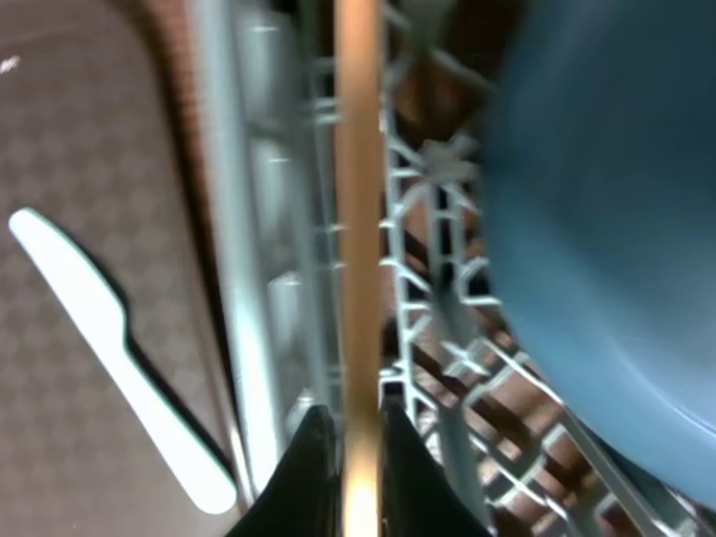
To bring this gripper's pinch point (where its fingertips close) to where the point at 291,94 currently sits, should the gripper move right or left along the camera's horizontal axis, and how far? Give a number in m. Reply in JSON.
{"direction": "left", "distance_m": 0.022}

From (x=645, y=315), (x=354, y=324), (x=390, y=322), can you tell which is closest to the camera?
(x=354, y=324)

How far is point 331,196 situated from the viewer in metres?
0.203

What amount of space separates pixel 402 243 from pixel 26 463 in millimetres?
224

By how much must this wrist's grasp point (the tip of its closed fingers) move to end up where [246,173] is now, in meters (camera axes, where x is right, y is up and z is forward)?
(-0.028, 0.058, 0.028)

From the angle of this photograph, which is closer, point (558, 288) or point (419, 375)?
point (558, 288)

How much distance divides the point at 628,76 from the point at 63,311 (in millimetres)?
248

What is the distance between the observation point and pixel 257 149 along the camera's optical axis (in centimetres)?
13.1

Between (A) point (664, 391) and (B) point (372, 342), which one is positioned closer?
(B) point (372, 342)

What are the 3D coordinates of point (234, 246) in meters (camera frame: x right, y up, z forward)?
(-0.031, 0.006, 0.123)

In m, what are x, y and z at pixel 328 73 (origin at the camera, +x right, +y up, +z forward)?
(-0.012, 0.079, 0.196)

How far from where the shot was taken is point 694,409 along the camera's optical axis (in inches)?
4.59

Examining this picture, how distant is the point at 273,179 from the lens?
0.478ft

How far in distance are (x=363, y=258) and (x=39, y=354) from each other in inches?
8.81

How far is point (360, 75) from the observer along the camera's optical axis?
82mm

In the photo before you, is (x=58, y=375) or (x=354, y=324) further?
(x=58, y=375)

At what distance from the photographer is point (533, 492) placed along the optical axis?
0.729 ft

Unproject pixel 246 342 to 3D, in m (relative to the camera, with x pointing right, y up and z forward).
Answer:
(-0.029, -0.019, 0.125)

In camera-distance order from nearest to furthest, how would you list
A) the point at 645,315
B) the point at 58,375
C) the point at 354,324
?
the point at 354,324, the point at 645,315, the point at 58,375

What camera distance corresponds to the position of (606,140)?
110mm

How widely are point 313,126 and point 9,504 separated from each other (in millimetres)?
253

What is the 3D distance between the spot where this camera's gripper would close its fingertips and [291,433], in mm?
50

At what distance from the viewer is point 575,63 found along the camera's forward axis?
0.113 m

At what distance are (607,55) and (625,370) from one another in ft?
0.251

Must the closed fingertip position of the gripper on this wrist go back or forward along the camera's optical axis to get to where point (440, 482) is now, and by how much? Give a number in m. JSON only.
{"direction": "back", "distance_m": 0.026}

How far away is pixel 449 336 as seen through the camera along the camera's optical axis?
20.7cm

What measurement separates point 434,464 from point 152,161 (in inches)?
7.71
